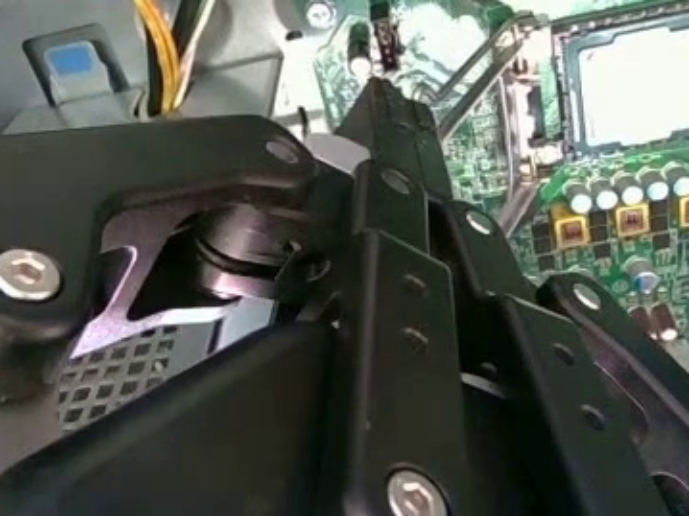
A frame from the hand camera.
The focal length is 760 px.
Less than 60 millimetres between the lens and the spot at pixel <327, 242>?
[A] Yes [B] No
B
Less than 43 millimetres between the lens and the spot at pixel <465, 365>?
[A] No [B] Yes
A
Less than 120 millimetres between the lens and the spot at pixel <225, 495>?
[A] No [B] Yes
B
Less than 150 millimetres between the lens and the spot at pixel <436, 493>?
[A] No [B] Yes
B
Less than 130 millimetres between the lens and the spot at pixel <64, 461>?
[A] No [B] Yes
B
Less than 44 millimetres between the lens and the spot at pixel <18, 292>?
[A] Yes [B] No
B
